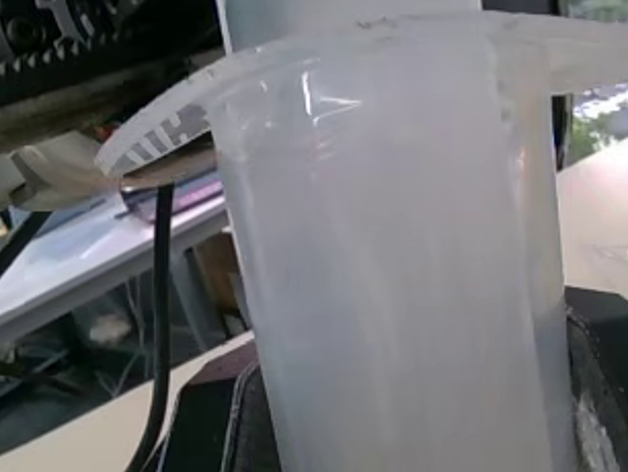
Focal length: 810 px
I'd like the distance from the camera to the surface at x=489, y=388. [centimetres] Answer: Roughly 7.4 centimetres.
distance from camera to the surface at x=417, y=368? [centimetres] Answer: 7.3 centimetres from the camera.
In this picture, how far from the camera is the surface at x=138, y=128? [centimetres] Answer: Somewhere near 8.5 centimetres.
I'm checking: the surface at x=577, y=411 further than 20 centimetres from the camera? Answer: no
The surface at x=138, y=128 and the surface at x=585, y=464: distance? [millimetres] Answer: The distance is about 56 millimetres.
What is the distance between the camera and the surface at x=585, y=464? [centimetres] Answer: About 7.6 centimetres.
